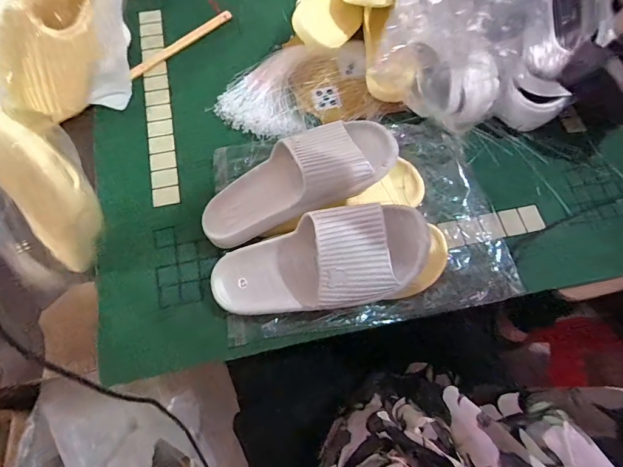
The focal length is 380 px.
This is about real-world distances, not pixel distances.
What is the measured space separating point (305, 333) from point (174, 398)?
39.7 cm

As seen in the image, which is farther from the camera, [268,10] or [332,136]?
[268,10]

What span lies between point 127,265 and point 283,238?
226mm

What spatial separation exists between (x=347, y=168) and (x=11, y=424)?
86.7cm

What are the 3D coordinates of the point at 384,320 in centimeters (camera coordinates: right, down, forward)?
(9.6, 11.4, 50.2)

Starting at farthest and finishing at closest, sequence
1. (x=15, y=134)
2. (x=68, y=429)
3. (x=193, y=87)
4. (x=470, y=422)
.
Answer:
(x=68, y=429) > (x=193, y=87) > (x=470, y=422) > (x=15, y=134)

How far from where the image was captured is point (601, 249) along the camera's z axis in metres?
0.57

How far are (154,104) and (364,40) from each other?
349 mm

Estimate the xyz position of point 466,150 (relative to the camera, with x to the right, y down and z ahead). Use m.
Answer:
(0.232, -0.125, 0.572)

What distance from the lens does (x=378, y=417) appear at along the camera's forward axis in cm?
40.4

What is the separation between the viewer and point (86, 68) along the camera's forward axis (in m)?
0.34

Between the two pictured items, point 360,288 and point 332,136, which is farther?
point 332,136

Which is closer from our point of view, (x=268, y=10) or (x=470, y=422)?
(x=470, y=422)

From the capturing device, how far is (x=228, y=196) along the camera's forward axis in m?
0.50

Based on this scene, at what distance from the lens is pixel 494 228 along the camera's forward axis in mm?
541

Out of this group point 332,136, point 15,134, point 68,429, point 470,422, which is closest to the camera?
point 15,134

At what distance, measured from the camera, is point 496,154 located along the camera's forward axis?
0.60 m

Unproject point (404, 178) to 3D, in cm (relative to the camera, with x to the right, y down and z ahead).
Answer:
(13.4, -8.0, 55.2)

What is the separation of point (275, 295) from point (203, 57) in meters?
0.45

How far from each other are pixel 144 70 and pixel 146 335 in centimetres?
44.1

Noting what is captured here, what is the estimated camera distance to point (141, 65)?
65.3 cm

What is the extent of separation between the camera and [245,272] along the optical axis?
1.586 ft

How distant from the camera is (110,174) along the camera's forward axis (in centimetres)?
57.3
